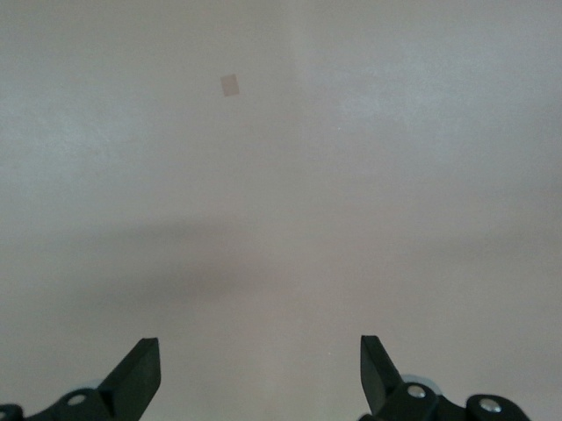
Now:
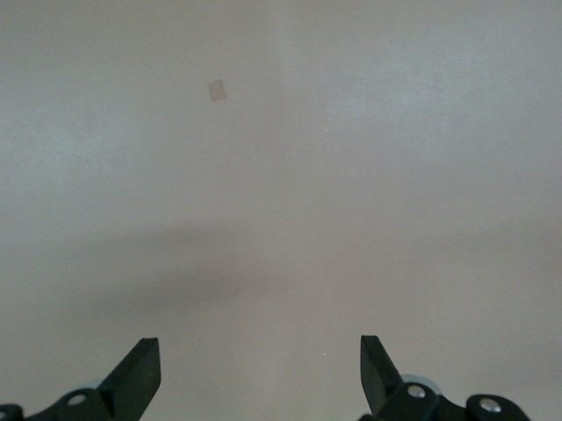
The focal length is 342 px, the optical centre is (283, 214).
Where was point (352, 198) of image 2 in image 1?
[362, 198]
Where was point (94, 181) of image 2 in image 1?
[102, 173]
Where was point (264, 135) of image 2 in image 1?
[276, 132]
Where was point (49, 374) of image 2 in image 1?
[52, 366]
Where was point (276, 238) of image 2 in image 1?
[284, 235]
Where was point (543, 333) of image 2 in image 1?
[547, 338]
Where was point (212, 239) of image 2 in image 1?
[220, 235]
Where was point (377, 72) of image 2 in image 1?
[391, 71]
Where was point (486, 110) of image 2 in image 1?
[500, 113]
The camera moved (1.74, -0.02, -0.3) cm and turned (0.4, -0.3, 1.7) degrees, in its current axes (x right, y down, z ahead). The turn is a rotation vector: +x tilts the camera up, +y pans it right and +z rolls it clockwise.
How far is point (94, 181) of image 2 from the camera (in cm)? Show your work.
Same point in image 1: (102, 173)
Lens distortion: small
Without the rotation = (102, 173) rotated by (-0.4, 0.3, -1.7) degrees = (103, 181)
Shift in x = 103 - 94 = 9 px, too small to triangulate
Depth ≈ 54.1 cm
